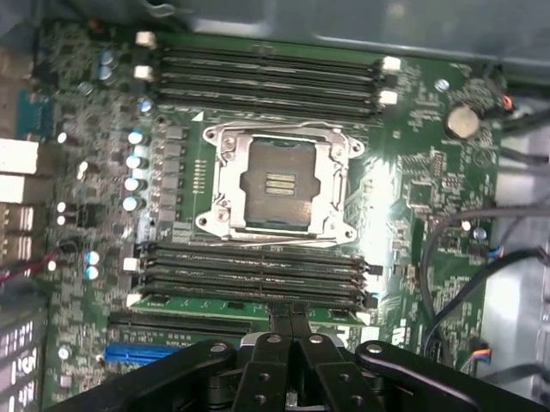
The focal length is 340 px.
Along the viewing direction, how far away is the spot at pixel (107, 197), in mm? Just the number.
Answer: 216
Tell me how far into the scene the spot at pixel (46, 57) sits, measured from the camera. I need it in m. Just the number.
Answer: 0.208
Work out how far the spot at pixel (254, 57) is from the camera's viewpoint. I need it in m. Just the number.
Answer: 0.213
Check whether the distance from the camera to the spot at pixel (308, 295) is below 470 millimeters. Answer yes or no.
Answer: Yes.
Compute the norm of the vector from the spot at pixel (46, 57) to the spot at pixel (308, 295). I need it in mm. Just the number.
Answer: 222
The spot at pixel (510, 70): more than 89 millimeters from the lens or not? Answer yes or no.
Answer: Yes.
